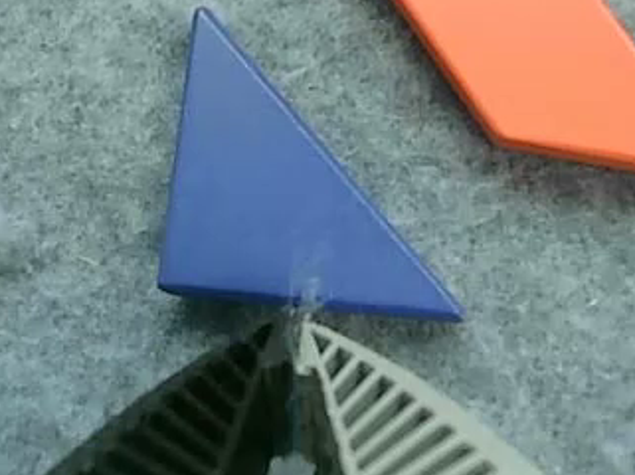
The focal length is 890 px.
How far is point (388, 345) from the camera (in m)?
0.138
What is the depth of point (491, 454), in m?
0.095
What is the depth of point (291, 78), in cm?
14.7
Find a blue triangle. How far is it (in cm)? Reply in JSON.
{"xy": [270, 224], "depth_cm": 13.3}
